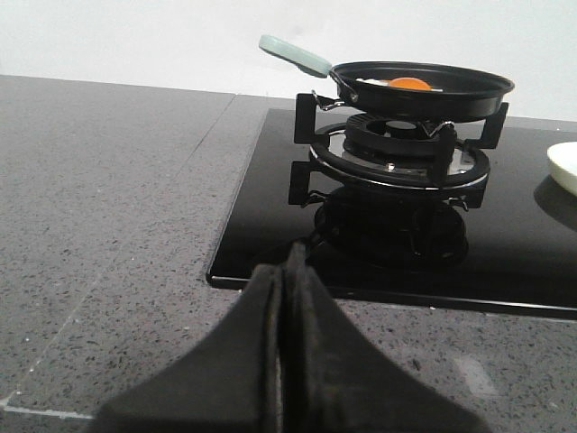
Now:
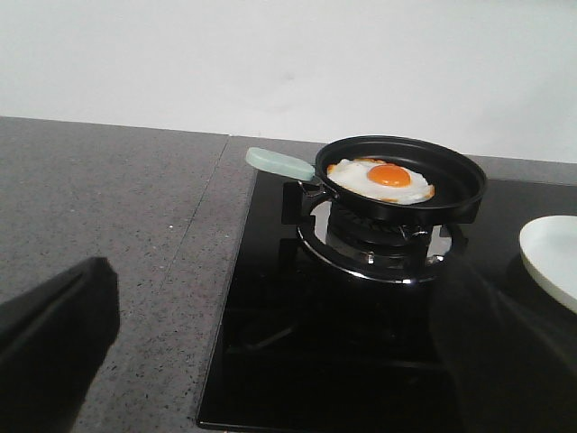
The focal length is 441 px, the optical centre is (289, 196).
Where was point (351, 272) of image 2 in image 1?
[370, 181]
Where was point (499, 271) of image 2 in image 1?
[527, 186]
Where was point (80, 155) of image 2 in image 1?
[83, 101]
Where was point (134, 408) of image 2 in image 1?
[138, 270]
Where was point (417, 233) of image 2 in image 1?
[442, 124]
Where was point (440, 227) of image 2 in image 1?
[461, 152]
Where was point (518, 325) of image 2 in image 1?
on the gripper
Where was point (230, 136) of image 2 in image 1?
[236, 95]
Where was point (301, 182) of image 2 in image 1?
[316, 94]
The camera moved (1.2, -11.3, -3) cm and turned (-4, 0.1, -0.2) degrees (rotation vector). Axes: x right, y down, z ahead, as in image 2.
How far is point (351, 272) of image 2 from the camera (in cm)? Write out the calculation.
In image 1: (370, 181)
Lens distortion: small
With the camera's turn undone = (370, 181) rotated by (4, -0.1, 0.2) degrees = (370, 150)
Disparity in y = 150 - 272 = -122 px
Pixels from centre = 150 - 196 = -46 px
Depth = (focal length * move down - pixels from centre * move ahead) / disparity = (441 * (-11.3) - (-46) * (-3)) / (-122) = (-4983.3 - 138) / (-122) = -5121.3 / (-122) = 42.0 cm
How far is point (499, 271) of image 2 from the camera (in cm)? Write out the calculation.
In image 1: (527, 186)
Lens distortion: small
With the camera's turn undone = (527, 186) rotated by (4, -0.1, 0.2) degrees = (527, 156)
Disparity in y = 156 - 271 = -115 px
Pixels from centre = 156 - 196 = -40 px
Depth = (focal length * move down - pixels from centre * move ahead) / disparity = (441 * (-11.3) - (-40) * (-3)) / (-115) = (-4983.3 - 120) / (-115) = -5103.3 / (-115) = 44.4 cm
